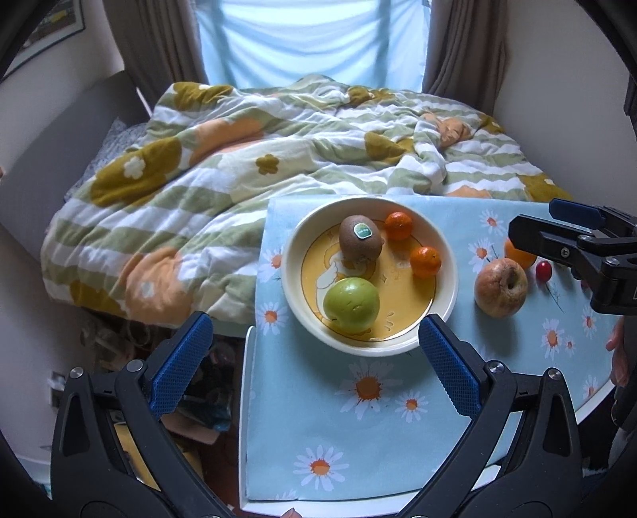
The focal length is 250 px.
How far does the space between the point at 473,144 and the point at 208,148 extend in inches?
37.59

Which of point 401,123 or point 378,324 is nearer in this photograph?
point 378,324

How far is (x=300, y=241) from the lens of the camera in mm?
288

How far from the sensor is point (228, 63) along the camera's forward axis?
1083 mm

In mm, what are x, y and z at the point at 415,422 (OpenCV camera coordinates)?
(99, 181, 185)

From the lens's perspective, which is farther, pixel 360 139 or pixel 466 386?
pixel 360 139

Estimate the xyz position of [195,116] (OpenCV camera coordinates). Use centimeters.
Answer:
(-45.5, -47.3, 74.8)

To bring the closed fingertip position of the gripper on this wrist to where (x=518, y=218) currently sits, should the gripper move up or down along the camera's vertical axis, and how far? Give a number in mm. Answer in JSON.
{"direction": "up", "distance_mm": 48}

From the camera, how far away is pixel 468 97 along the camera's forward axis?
1070 mm

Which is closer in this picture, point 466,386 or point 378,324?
point 466,386

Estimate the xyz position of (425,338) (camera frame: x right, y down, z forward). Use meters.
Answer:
(0.050, 0.044, 0.099)

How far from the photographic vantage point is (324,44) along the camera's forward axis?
3.390 ft

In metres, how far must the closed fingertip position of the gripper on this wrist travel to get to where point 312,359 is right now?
0.132

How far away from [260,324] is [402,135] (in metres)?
0.782

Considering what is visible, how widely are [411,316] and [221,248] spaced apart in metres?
0.406

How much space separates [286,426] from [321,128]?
0.801 m

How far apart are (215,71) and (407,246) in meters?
1.467

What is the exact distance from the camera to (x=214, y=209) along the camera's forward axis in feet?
1.981

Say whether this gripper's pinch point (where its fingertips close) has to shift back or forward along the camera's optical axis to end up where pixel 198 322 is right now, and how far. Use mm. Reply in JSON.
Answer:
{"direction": "back", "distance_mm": 36}

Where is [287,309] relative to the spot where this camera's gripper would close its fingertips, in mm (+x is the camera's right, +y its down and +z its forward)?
(-33, 39, 136)

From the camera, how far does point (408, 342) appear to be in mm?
205

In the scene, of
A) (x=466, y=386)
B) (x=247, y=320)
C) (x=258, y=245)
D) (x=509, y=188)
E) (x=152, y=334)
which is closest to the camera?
(x=466, y=386)

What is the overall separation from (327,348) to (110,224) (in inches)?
27.13

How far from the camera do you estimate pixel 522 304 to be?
0.199 metres

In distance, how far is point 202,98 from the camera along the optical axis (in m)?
0.732

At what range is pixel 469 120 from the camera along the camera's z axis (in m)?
0.832

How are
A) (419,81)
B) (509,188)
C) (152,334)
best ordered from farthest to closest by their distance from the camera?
1. (419,81)
2. (152,334)
3. (509,188)
